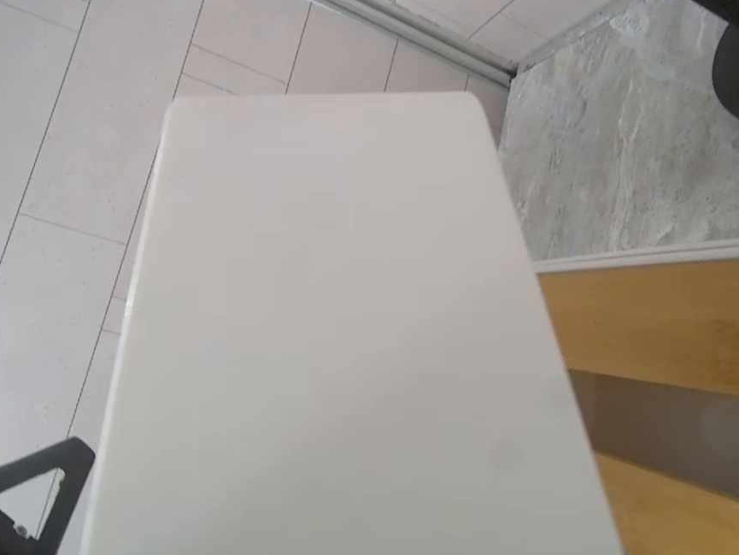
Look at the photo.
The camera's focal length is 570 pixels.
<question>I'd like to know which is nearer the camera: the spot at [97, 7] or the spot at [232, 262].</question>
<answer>spot at [232, 262]</answer>
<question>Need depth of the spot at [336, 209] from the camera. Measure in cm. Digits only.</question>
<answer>8.8</answer>
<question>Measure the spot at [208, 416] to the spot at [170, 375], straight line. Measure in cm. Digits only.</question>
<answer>0.7</answer>
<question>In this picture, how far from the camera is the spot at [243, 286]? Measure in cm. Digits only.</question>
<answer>8.0</answer>
